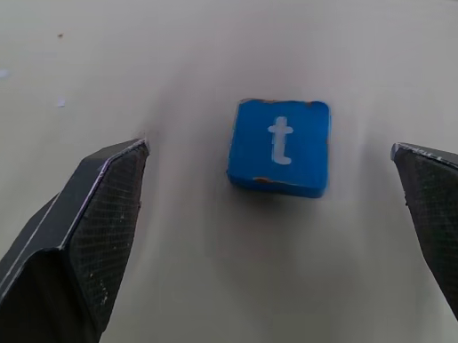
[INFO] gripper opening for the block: 29 mm
